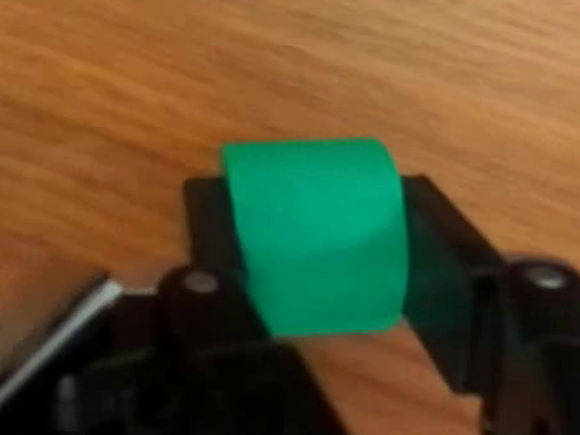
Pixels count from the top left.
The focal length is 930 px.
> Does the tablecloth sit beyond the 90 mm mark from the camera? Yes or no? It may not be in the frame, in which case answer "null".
null
